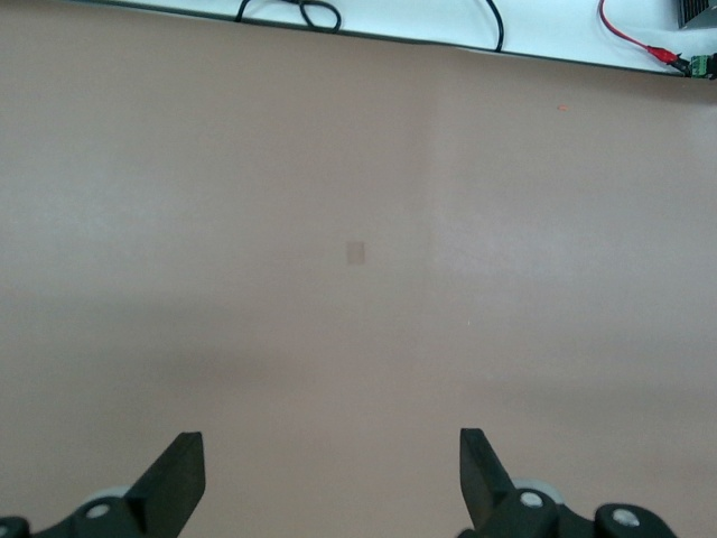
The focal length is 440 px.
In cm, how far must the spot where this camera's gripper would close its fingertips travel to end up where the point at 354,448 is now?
44.8

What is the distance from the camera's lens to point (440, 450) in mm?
584

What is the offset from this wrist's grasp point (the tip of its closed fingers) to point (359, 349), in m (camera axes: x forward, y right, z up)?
(0.410, 0.007, -0.037)

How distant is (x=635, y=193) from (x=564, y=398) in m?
0.297

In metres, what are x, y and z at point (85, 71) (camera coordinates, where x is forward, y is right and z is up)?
(0.547, -0.351, 0.257)

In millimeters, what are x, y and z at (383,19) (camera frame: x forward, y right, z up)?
(563, 28, 332)

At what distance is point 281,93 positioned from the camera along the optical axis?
56.0 cm

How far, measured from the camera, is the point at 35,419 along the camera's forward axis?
1.824 feet

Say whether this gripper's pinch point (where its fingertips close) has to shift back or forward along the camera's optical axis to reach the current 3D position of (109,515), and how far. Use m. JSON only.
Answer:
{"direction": "back", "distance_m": 0.063}

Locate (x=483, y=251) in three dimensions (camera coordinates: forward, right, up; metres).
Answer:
(0.579, 0.162, 0.030)

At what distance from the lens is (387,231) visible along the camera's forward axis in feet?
1.876

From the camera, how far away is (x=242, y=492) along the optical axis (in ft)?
1.878

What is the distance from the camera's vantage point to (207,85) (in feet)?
1.820

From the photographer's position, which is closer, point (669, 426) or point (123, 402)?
point (123, 402)

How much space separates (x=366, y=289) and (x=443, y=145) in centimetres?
21.6

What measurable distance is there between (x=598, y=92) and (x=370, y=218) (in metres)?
0.354

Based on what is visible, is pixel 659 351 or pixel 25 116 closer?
pixel 25 116

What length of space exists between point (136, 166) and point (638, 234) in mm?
674

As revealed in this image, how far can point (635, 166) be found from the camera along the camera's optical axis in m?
0.587

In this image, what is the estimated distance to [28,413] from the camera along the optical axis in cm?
55.5

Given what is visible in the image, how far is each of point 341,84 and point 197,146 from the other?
20.2 centimetres

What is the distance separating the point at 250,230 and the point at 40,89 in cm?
31.6

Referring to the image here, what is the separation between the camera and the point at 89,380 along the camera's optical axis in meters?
0.558

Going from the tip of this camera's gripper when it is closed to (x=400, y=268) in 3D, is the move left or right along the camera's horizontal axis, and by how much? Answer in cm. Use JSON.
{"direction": "right", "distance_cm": 6.1}

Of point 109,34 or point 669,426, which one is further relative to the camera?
point 669,426
